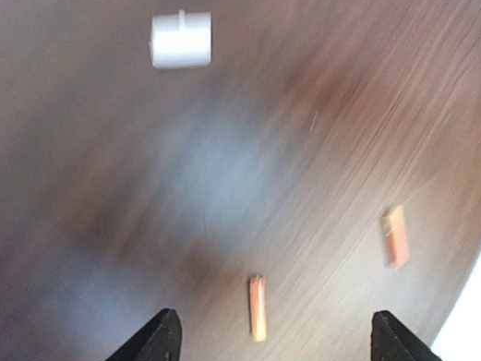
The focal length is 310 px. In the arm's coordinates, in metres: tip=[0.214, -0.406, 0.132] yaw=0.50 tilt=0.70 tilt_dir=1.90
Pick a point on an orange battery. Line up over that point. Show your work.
Orange battery: pixel (257, 282)
Where the gripper would land: (250, 287)
Error right in the picture ≈ 0.004 m
Error up in the picture ≈ 0.003 m
Picture right, in the arm's axes = (cos(yaw), sin(yaw)) = (cos(0.50), sin(0.50)) = (0.878, 0.479)
Picture up, in the arm's axes = (-sin(yaw), cos(yaw)) = (-0.479, 0.878)
Move = error right × picture right + error up × picture up = 0.004 × (0.878, 0.479) + 0.003 × (-0.479, 0.878) = (0.002, 0.005) m
New position = tip + move = (0.214, -0.406) + (0.002, 0.005) = (0.216, -0.401) m
Distance to move = √(0.002² + 0.005²) = 0.005 m
Lined up before the move (within 0.02 m)? 0.005 < 0.02, so yes
